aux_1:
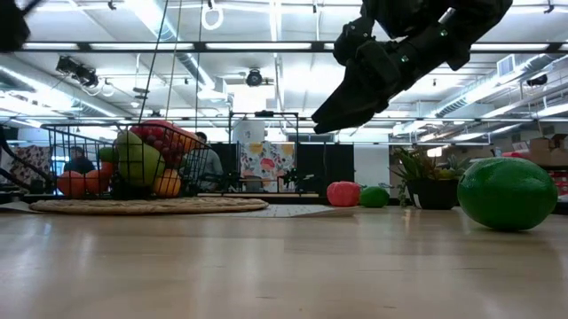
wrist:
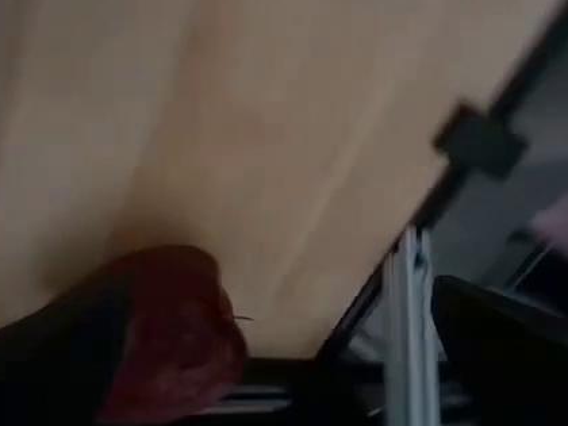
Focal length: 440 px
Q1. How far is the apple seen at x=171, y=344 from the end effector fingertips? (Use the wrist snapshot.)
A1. about 67 millimetres

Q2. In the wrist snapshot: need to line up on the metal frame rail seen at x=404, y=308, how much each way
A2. right 77 millimetres; down 74 millimetres

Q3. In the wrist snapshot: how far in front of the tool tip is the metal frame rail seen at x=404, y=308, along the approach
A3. about 113 millimetres

